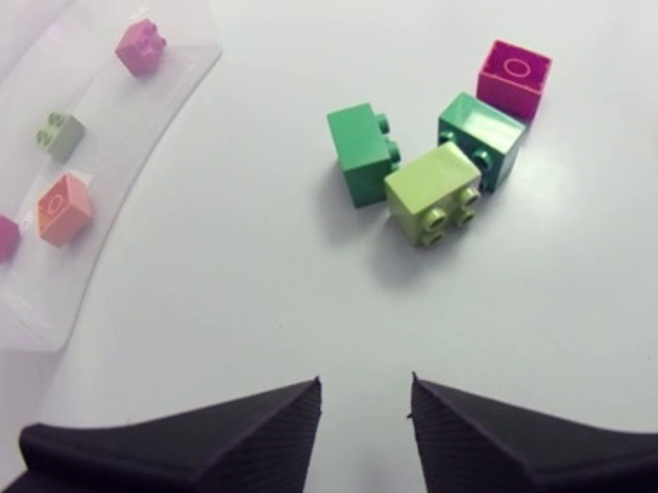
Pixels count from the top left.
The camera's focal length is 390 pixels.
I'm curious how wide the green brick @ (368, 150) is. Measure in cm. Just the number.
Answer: 2.2
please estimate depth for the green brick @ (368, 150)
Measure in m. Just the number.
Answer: 0.146
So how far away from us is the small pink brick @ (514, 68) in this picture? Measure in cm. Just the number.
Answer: 16.7
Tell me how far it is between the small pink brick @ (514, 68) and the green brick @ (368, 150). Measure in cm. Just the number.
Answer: 9.6
